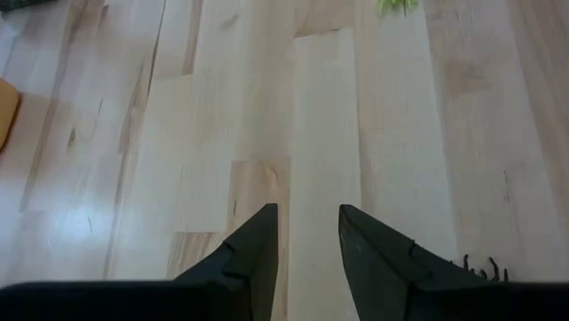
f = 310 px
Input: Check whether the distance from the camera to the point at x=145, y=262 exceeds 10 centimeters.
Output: Yes
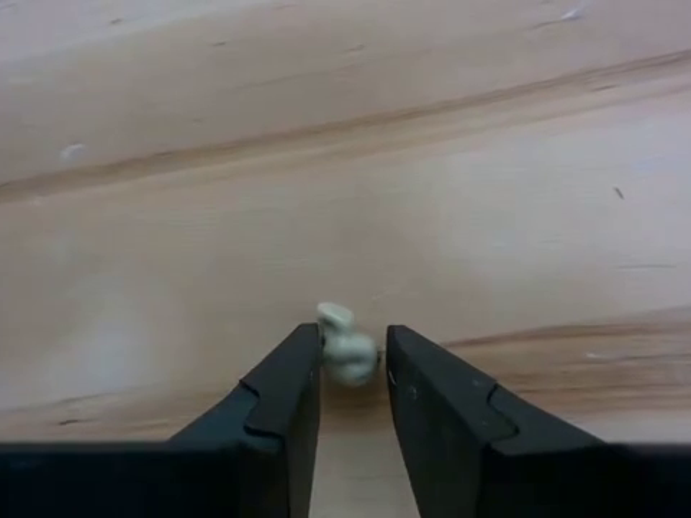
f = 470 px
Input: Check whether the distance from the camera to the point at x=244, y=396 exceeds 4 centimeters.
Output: Yes
